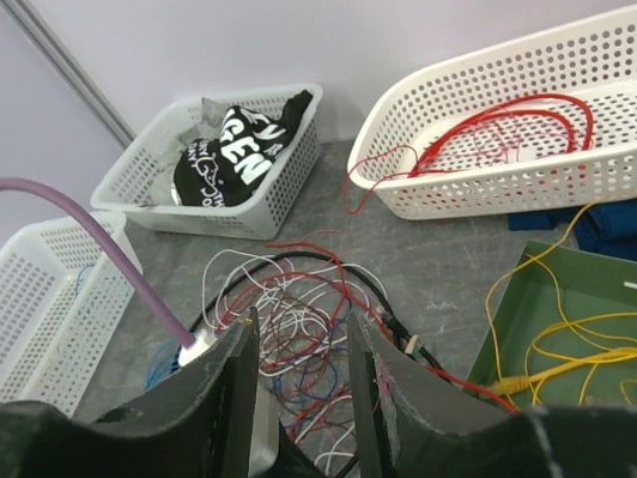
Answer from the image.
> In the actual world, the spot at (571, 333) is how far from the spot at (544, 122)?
About 10.9 inches.
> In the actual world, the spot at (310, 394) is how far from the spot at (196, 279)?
About 10.9 inches.
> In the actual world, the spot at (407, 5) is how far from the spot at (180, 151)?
About 16.3 inches.
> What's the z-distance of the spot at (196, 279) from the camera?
26.8 inches or so.
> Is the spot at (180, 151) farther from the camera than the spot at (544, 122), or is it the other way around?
Probably the spot at (180, 151).
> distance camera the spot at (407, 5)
That's 23.9 inches.
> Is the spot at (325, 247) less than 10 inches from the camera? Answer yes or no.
no
